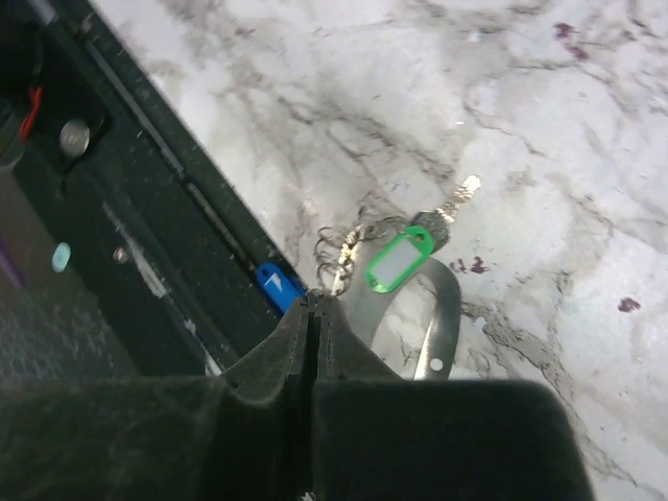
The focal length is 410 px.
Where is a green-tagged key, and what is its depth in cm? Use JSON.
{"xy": [392, 266], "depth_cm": 25.2}
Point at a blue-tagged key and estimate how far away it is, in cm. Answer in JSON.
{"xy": [279, 287], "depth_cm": 28.6}
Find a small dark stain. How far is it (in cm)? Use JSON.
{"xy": [627, 305], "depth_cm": 21.6}
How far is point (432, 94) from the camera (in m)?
0.243
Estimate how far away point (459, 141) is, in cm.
23.9
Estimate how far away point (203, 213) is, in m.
0.301
